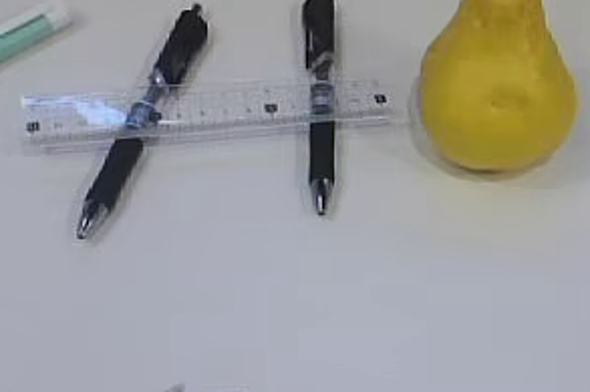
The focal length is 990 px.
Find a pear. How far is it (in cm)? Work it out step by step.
Position in the image: (496, 87)
Endpoints: (461, 4), (523, 168)
Size in the image = √((523 - 461)² + (168 - 4)²) = 175 px
Physical size ≈ 7.4 cm
Distance from the camera = focal length × physical size / size in the image = 990 × 7.4 / 175 = 41.9 cm
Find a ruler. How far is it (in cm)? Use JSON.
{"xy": [214, 111], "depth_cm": 43.8}
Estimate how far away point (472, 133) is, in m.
0.411
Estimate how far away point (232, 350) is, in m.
0.377
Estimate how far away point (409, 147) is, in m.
0.451
